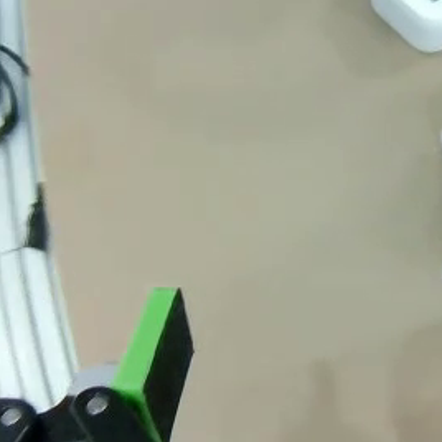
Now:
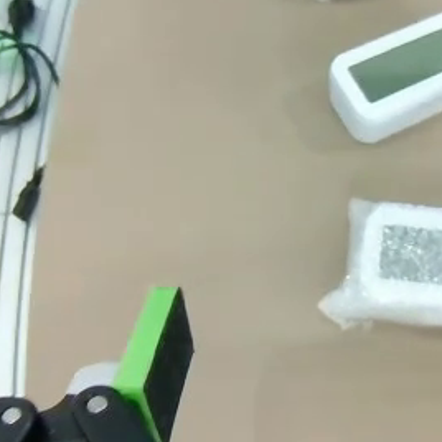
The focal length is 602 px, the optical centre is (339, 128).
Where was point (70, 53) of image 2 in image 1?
[32, 41]
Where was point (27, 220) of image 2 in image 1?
[44, 249]
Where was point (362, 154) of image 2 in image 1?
[434, 65]
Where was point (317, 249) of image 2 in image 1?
[416, 203]
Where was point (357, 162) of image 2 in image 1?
[431, 78]
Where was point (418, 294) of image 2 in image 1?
out of view
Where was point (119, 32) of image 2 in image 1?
out of view
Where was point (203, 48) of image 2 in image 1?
out of view
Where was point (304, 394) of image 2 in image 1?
out of view
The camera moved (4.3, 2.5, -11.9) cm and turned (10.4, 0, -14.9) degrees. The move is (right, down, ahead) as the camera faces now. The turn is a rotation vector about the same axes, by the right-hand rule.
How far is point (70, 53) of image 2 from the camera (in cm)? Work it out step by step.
Same point in image 1: (32, 41)
Lens distortion: too large to triangulate
Depth by eye ≈ 56.3 cm
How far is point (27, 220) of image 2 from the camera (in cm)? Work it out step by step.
Same point in image 1: (44, 249)
Lens distortion: too large to triangulate
Depth by eye ≈ 60.0 cm
